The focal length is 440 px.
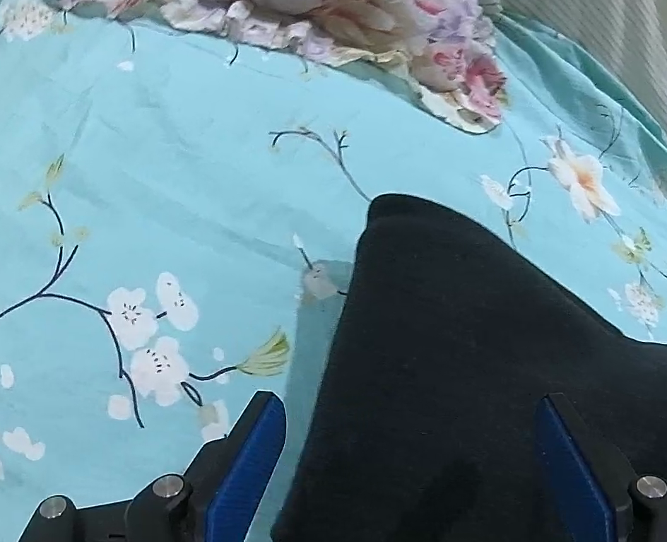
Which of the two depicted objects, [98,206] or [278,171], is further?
[278,171]

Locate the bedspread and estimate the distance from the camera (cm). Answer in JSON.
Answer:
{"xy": [136, 162], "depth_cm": 21.6}

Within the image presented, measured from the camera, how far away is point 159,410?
0.16 meters

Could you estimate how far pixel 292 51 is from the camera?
31.8cm

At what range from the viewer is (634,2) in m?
0.38

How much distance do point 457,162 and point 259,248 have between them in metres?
0.19

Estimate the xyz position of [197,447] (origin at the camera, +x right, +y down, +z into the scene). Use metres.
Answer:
(-0.055, 0.067, 0.155)

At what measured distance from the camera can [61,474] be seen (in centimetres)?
12.6

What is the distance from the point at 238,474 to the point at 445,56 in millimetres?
389

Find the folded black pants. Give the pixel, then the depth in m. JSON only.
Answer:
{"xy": [490, 410], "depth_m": 0.148}

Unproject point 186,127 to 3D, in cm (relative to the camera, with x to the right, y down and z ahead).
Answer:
(-9.0, -8.5, 24.2)

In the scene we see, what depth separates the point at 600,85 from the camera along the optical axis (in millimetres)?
471

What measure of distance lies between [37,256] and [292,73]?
0.721 ft

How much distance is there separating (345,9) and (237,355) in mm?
299

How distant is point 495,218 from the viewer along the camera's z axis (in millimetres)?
316

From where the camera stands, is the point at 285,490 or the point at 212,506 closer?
the point at 212,506

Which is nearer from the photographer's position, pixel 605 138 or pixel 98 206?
pixel 98 206

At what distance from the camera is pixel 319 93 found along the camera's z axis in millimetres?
304

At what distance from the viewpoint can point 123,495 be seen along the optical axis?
132mm
